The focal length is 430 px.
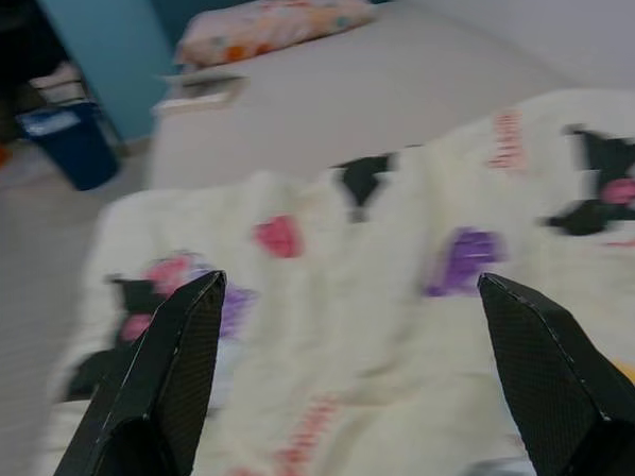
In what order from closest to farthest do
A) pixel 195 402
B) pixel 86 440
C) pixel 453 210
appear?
1. pixel 86 440
2. pixel 195 402
3. pixel 453 210

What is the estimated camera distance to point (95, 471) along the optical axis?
0.061m

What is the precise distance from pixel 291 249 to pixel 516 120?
397 millimetres

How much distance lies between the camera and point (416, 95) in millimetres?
888

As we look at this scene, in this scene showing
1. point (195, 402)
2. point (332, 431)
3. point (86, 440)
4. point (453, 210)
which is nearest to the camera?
point (86, 440)

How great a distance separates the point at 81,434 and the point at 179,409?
16 mm

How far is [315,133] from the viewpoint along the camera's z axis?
0.830 meters

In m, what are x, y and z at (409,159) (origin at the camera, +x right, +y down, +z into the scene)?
(0.137, -0.117, 0.651)

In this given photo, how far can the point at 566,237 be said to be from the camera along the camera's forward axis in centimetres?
51.8

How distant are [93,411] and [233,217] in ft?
1.826

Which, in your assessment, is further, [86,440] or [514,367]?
[514,367]

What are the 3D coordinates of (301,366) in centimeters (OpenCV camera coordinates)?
(-1.7, 13.5, 46.2)

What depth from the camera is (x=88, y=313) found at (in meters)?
0.545

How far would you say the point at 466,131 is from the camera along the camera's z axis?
67.5 cm

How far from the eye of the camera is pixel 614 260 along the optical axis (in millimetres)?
479

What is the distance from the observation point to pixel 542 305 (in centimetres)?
8.9

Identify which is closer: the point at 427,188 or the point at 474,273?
the point at 474,273

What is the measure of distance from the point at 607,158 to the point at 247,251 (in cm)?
48.9

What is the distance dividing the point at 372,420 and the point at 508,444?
0.114 meters

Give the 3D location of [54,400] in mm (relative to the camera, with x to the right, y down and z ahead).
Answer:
(-278, 171, 465)

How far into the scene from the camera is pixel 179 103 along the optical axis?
1018mm

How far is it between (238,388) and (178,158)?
52.4 cm

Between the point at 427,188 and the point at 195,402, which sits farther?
the point at 427,188
